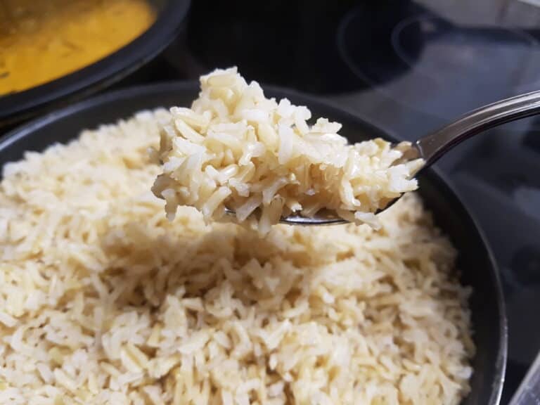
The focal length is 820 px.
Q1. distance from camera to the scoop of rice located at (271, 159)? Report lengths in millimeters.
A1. ~217 mm

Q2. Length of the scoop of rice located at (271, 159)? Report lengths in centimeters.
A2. ~7.0 cm

